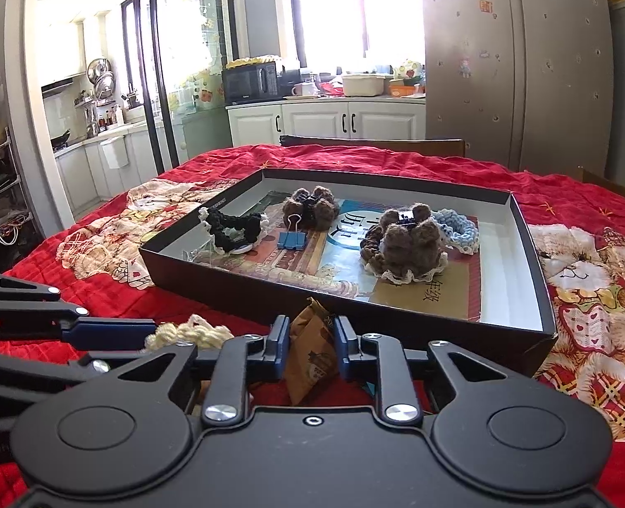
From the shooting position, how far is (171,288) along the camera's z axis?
9.90 inches

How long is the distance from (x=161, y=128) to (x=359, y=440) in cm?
209.1

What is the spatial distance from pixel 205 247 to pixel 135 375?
24.6 centimetres

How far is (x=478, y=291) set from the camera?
0.213m

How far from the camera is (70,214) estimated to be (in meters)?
1.136

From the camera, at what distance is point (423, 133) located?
5.053ft

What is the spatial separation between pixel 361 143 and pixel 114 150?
2632mm

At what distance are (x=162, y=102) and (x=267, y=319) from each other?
189.7cm

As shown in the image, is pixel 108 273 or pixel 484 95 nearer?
pixel 108 273

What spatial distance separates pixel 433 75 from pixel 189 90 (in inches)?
63.15

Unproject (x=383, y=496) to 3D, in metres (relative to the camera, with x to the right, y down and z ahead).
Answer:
(0.011, 0.037, 0.035)

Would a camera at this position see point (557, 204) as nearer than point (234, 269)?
No

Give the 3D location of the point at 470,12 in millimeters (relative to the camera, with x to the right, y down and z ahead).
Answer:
(646, -979, 835)

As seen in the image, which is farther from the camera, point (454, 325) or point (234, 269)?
point (234, 269)

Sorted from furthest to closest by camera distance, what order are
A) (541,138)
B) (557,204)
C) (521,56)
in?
(541,138), (521,56), (557,204)

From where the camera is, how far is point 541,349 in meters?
0.130

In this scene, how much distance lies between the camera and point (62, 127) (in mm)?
2620

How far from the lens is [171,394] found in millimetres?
61

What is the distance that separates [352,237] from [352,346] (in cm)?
20.3

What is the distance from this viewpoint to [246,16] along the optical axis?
1.877 meters

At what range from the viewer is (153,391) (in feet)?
0.189

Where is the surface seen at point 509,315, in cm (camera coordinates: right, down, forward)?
(14.4, 4.6, 19.0)

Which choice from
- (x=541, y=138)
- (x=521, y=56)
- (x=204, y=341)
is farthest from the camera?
(x=541, y=138)
